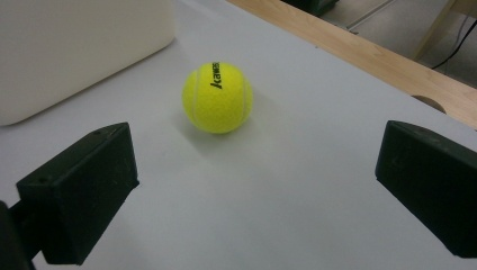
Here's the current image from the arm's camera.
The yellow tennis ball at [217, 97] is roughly 0.062 m across.
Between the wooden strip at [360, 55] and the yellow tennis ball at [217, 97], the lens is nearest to the yellow tennis ball.
